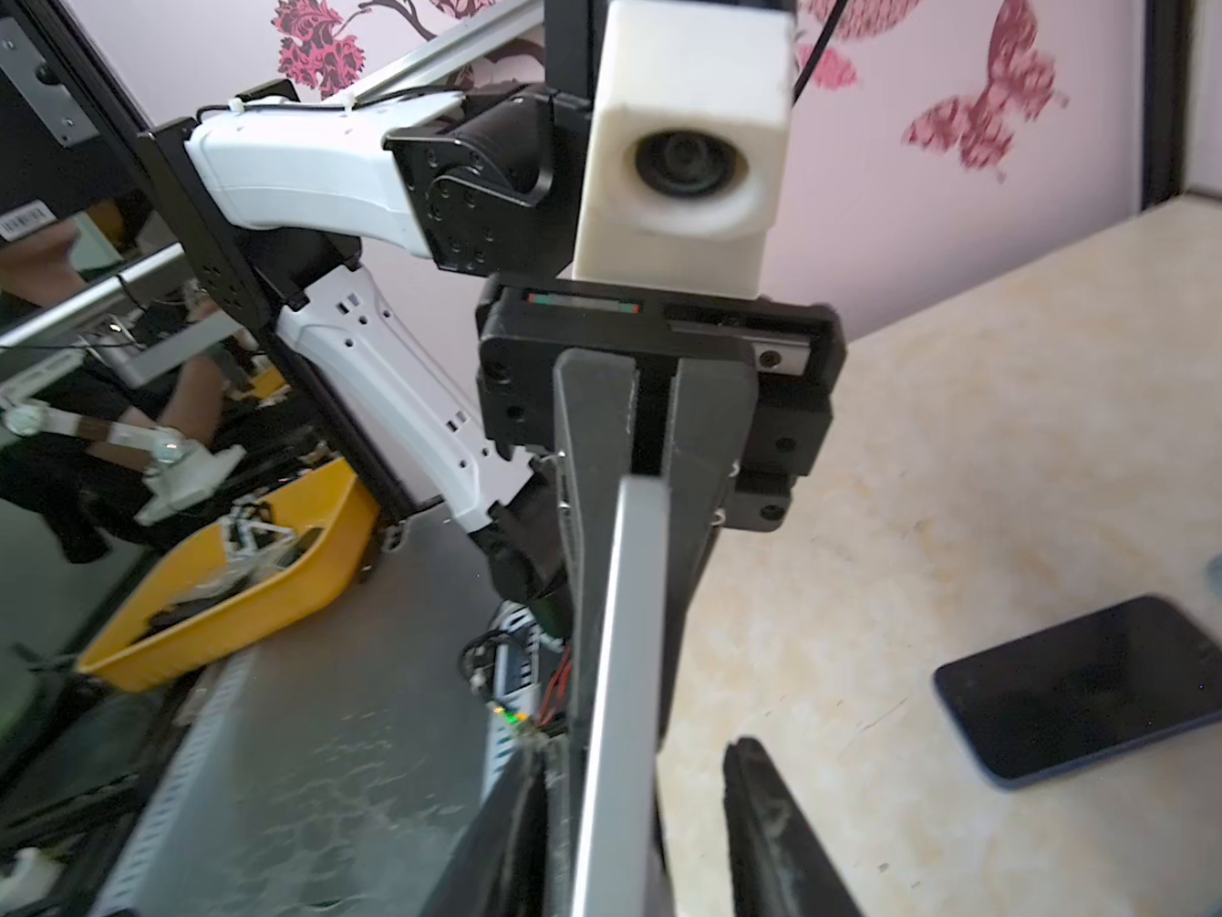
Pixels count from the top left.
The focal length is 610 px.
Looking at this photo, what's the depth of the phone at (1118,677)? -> 0.343m
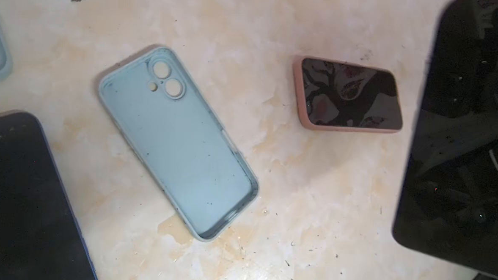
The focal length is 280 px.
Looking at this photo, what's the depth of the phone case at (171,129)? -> 0.243m
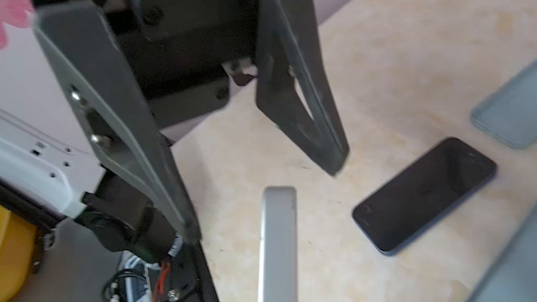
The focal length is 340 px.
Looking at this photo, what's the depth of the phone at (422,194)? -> 0.367m
